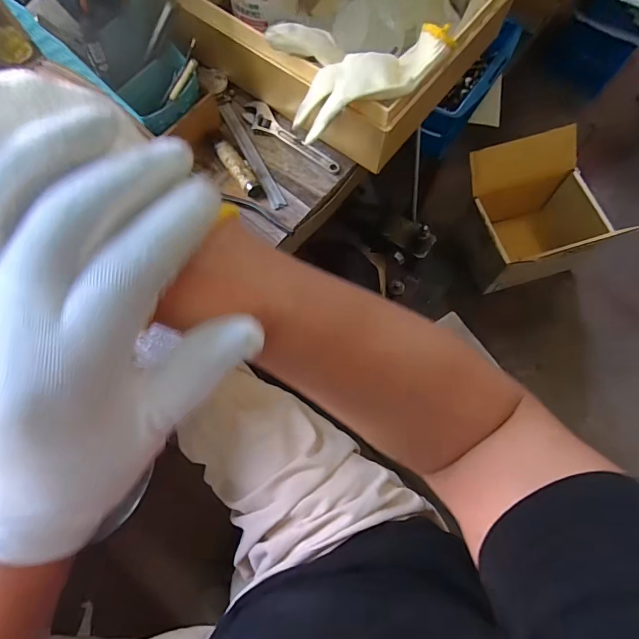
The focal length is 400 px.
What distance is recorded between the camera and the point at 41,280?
0.123 m

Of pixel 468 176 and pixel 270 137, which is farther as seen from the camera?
pixel 468 176

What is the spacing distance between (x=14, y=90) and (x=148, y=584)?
117.8 cm

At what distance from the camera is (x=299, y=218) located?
468mm

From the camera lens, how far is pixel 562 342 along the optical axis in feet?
3.918

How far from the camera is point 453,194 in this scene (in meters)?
1.185

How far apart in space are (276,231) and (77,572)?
39.27 inches

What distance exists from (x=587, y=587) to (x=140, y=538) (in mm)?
1105

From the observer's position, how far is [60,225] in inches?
4.85

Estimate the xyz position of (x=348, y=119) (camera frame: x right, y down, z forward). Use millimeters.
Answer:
(33, -227, 456)

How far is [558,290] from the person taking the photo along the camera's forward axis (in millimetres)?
1202

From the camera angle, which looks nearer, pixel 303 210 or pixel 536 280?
pixel 303 210

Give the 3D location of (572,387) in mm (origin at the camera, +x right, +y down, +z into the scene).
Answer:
(736, 197, 1170)

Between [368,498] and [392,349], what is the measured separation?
0.326 meters

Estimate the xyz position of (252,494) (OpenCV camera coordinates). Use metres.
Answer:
(-0.085, 0.223, 0.513)

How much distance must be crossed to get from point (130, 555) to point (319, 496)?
2.627 feet

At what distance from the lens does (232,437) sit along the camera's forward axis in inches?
20.82

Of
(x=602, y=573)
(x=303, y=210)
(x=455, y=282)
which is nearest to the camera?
(x=602, y=573)

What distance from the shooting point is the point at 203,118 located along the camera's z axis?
0.468 metres

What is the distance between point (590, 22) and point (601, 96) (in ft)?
0.849

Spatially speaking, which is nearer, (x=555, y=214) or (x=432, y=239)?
(x=432, y=239)

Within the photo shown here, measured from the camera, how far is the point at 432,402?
9.20 inches

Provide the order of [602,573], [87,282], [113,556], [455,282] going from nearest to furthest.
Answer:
[87,282]
[602,573]
[113,556]
[455,282]
